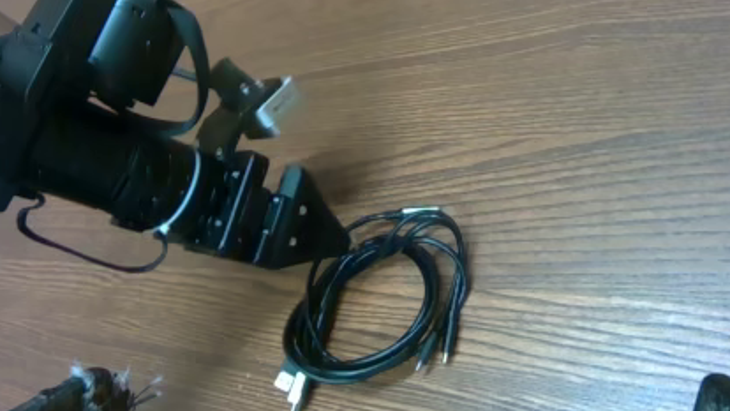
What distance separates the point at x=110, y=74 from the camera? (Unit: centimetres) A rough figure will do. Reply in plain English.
Relative to the camera, the point at x=110, y=74 sits at a depth of 31 cm.
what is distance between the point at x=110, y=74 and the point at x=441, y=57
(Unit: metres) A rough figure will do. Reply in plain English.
The vector from the point at x=110, y=74 to the point at x=441, y=57 has a length of 0.29 m.
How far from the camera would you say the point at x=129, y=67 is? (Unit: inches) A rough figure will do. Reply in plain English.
Seen from the camera, the point at x=129, y=67 lies at a depth of 12 in.
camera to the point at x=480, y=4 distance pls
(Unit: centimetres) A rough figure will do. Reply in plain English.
The estimated depth of the point at x=480, y=4 from the camera is 51 cm.
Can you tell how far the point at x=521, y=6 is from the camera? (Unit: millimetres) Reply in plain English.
In camera coordinates, the point at x=521, y=6 has a depth of 488 mm.
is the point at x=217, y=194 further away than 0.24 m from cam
Yes.
